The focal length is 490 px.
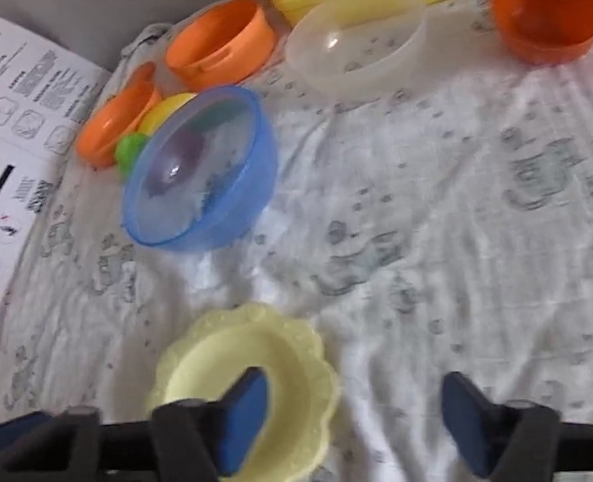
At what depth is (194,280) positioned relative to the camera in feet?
0.920

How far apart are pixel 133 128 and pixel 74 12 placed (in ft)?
1.065

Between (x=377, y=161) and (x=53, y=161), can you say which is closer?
(x=377, y=161)

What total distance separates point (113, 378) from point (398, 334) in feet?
0.576

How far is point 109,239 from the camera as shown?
35.1cm

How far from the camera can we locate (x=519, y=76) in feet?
0.821

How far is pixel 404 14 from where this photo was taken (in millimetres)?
324

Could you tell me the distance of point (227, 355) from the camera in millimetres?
234

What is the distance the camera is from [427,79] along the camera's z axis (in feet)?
0.921

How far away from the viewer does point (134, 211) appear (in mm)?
287

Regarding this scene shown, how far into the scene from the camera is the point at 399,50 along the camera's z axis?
0.256 metres

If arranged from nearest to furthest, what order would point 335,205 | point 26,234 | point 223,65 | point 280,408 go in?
1. point 280,408
2. point 335,205
3. point 223,65
4. point 26,234

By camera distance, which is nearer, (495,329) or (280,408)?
(495,329)

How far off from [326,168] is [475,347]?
13.6cm

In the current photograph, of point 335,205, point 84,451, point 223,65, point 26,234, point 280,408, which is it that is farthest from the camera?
point 26,234

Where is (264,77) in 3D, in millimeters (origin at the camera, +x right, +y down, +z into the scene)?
(-26, -124, 359)

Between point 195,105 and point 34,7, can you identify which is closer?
point 195,105

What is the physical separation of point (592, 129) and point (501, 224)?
7.4 cm

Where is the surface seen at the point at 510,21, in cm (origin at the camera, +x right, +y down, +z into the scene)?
(12.1, -13.0, 24.8)

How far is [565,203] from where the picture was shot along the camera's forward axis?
20.1 cm

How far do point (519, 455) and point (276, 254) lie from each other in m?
0.199

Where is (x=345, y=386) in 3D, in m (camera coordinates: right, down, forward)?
(0.020, 0.062, 0.203)

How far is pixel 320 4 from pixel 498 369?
28.9 cm
